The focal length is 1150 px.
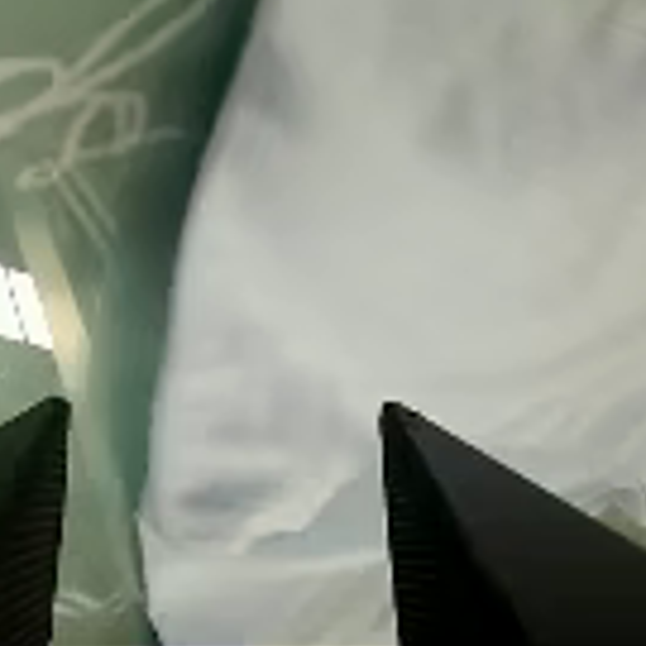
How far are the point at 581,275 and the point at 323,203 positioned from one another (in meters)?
0.104

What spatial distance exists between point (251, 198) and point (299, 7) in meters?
0.039

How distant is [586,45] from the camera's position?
232 mm

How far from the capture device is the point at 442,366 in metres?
0.293

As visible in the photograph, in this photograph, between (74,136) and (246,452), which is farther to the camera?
(246,452)

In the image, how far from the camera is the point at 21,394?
211 mm

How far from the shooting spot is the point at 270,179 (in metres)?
0.207

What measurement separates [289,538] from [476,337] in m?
0.076

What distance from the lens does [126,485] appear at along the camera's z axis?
25.6 centimetres

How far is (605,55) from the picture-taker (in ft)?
0.779

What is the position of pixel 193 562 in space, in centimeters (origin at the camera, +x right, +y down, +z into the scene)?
(-3.3, 6.1, 29.3)

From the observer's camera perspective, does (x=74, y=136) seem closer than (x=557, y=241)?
Yes

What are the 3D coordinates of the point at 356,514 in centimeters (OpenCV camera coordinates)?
(0.9, 5.4, 32.9)

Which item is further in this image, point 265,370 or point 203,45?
point 265,370

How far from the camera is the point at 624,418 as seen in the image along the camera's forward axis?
1.282ft

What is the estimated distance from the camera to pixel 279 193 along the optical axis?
0.693ft

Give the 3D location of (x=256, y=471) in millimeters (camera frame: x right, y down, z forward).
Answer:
(-16, 36, 278)

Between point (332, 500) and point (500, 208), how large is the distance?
0.100 meters

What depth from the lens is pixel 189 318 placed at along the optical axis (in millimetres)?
223

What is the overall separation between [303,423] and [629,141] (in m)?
0.100
